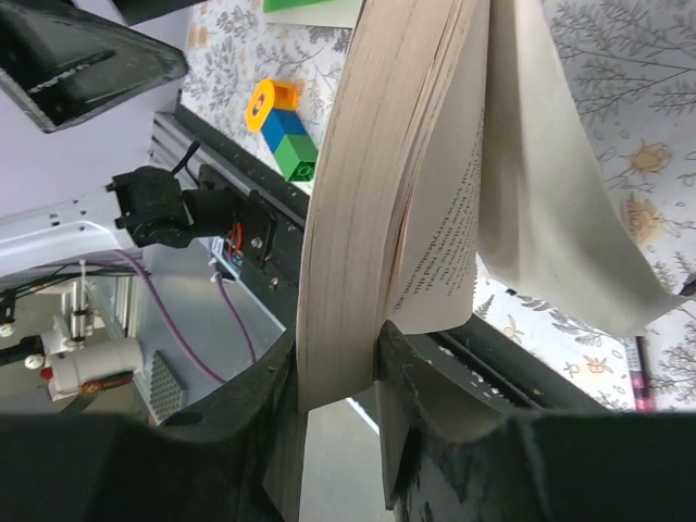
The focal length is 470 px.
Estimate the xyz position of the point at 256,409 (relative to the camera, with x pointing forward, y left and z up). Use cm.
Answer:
(7.4, 1.5, -2.4)

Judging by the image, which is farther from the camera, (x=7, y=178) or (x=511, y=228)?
(x=7, y=178)

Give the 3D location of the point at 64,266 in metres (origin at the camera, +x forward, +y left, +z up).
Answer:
(0.867, 0.528, -0.011)

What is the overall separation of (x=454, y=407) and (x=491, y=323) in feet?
1.018

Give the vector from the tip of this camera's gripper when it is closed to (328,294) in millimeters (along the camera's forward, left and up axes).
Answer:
(-35, 3, 12)

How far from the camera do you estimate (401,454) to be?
0.081m

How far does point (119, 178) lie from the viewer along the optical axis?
20.78 inches

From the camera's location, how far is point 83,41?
230mm

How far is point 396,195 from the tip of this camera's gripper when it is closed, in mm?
52

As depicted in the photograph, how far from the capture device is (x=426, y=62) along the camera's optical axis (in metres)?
0.109

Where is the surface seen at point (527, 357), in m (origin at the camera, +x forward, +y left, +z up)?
(0.353, -0.135, -0.073)

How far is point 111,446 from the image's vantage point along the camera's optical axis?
3.2cm

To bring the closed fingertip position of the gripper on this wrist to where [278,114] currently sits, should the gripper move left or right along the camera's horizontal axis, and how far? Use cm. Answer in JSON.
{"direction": "left", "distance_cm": 7.3}

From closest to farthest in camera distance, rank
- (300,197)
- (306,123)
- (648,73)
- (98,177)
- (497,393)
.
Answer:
(648,73), (497,393), (306,123), (300,197), (98,177)

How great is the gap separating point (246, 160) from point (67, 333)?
108.2 cm

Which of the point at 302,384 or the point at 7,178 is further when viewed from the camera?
the point at 7,178

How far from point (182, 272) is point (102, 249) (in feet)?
0.861

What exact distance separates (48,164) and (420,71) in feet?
2.692

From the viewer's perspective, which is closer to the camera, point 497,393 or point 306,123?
point 497,393

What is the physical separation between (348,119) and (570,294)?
0.129 metres

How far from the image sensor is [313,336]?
0.115 m

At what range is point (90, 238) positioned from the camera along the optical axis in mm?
511

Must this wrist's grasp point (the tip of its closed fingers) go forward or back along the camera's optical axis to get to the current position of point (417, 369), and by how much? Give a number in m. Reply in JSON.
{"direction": "back", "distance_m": 0.054}

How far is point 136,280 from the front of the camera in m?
0.975

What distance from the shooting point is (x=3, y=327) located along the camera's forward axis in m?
1.266

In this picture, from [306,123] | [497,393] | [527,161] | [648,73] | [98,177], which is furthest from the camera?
[98,177]

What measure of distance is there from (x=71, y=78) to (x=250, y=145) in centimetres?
35.8
